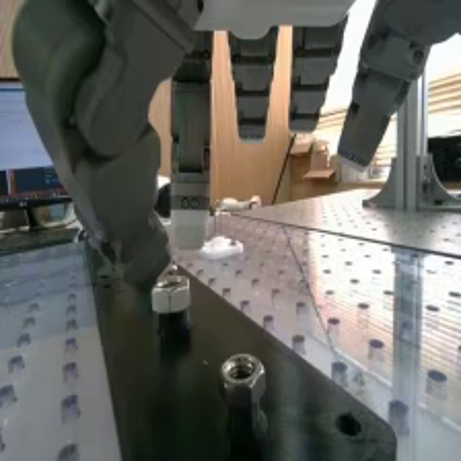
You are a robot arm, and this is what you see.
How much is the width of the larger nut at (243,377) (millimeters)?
12 mm

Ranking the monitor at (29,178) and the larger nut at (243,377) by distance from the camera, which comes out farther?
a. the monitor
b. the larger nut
a. the monitor

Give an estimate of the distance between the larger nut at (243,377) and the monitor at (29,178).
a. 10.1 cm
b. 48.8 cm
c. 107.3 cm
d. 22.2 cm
c. 107.3 cm

